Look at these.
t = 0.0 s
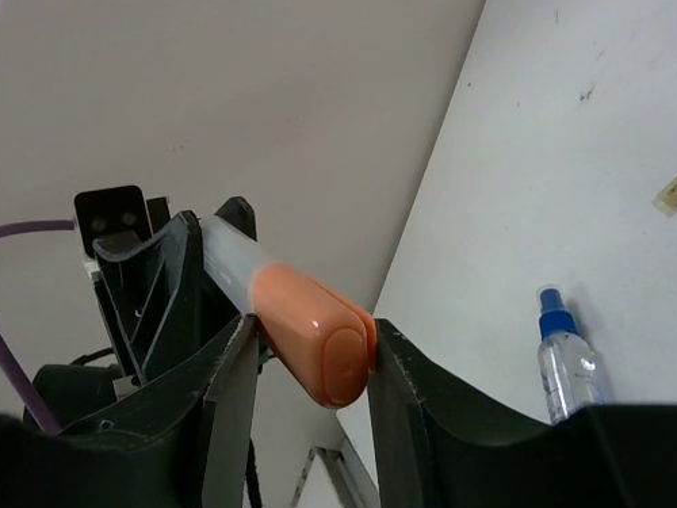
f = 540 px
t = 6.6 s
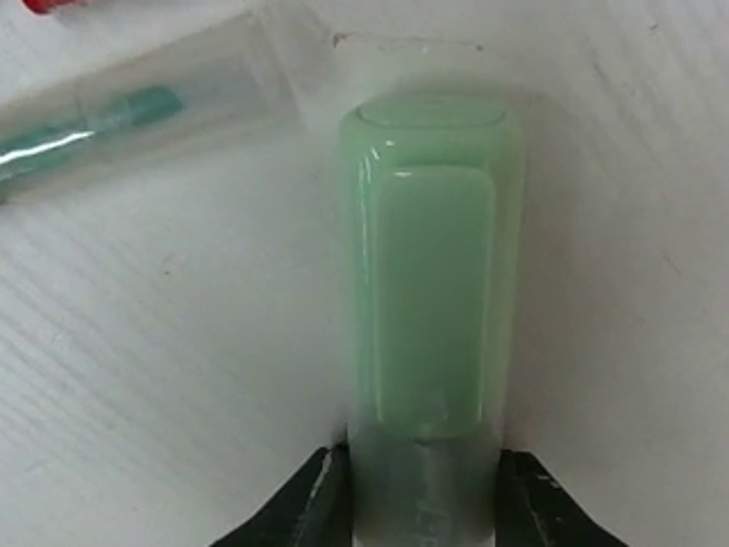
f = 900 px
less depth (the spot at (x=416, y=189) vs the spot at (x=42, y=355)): the spot at (x=416, y=189)
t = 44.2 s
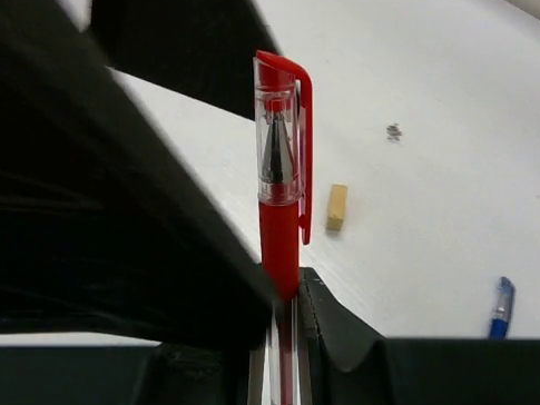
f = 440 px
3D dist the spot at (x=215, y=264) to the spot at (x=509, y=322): 13 inches
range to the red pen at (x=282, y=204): 4 inches
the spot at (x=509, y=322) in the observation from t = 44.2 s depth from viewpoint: 12 inches
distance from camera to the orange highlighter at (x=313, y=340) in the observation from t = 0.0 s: 5 inches
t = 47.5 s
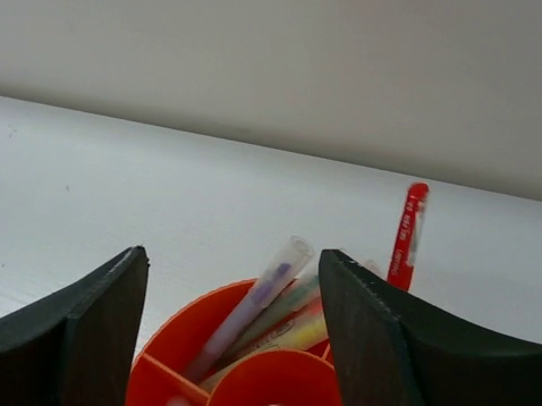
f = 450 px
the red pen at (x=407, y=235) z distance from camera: 14 inches
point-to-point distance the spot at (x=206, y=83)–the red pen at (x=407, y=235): 8 inches
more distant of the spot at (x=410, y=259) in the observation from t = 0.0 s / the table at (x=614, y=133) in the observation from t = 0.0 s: the spot at (x=410, y=259) in the observation from t = 0.0 s
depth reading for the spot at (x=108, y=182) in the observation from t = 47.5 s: 15 inches
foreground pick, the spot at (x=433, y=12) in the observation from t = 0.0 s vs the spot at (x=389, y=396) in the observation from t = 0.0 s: the spot at (x=389, y=396) in the observation from t = 0.0 s
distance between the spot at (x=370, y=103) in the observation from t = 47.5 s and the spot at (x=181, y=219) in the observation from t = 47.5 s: 7 inches
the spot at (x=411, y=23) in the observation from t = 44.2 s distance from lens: 20 inches
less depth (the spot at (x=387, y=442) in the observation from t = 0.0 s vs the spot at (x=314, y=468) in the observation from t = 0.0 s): the spot at (x=387, y=442) in the observation from t = 0.0 s
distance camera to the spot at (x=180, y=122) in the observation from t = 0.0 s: 25 inches
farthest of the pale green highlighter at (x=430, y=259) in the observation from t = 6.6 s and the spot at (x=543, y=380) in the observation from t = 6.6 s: the spot at (x=543, y=380) in the observation from t = 6.6 s
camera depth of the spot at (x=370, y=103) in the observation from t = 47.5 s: 14 inches
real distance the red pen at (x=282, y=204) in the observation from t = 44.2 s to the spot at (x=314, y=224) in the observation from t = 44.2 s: 10 inches
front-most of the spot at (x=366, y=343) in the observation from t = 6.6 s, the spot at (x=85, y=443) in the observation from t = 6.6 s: the spot at (x=366, y=343) in the observation from t = 6.6 s
